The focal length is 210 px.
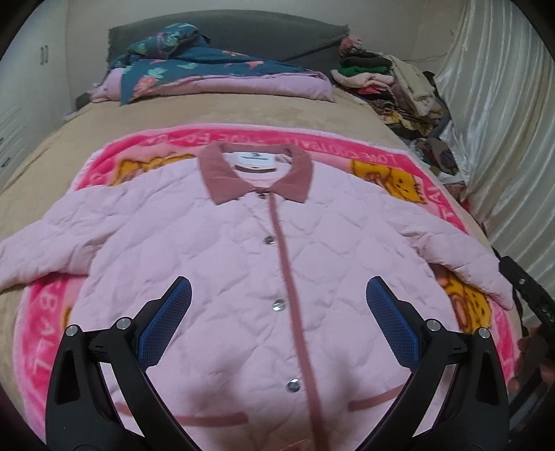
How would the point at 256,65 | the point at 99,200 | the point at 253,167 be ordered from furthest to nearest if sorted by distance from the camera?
1. the point at 256,65
2. the point at 253,167
3. the point at 99,200

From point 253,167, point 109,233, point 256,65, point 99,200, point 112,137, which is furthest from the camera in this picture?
point 256,65

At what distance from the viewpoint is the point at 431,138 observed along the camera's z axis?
132.1 cm

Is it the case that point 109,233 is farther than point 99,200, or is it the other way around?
point 99,200

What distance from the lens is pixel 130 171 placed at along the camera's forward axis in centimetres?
39.9

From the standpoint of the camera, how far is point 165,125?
62.7 cm

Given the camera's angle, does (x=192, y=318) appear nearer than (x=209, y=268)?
Yes

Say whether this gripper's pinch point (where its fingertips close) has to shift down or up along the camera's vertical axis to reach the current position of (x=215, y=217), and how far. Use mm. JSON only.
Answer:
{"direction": "up", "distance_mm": 39}

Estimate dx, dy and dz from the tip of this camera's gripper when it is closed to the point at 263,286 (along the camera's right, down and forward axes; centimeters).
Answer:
(-1.7, 4.5, 11.8)

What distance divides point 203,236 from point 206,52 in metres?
1.275

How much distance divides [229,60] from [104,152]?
0.951 meters

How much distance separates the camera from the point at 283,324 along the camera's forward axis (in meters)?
0.217

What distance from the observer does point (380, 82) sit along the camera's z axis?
119.9 centimetres

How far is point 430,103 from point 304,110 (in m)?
1.229

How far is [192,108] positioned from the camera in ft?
2.476

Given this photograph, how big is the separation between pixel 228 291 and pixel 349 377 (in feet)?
0.565

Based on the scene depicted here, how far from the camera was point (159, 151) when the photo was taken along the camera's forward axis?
45.4 cm

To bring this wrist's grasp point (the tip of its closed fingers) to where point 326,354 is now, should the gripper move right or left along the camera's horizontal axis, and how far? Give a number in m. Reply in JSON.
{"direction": "right", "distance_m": 0.054}

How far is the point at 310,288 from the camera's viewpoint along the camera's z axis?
10.01 inches

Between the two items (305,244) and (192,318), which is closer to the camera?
(192,318)

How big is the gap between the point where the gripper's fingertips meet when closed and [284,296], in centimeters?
12.6

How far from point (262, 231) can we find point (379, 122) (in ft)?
3.233

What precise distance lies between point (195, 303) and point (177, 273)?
0.158 ft

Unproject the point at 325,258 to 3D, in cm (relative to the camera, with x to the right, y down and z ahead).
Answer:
(6.8, 5.4, 29.1)

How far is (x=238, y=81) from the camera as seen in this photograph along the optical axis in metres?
0.913

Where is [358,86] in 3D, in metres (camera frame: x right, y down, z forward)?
(0.603, -0.995, 1.279)

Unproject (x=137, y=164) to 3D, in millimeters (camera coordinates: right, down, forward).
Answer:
(-336, -132, 421)
